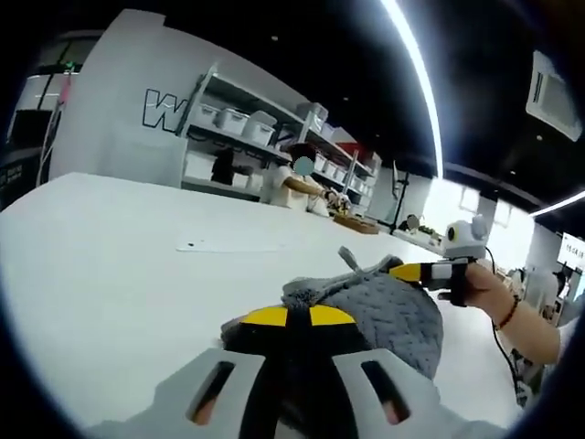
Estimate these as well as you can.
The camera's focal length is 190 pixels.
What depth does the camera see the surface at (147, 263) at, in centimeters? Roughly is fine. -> 15 cm.
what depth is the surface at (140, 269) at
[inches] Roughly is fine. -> 5 in.
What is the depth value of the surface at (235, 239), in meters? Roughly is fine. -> 0.27 m.
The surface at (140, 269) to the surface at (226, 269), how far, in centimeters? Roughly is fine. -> 10 cm.
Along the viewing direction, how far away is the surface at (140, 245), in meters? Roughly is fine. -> 0.17 m.
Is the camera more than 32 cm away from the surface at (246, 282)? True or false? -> False.
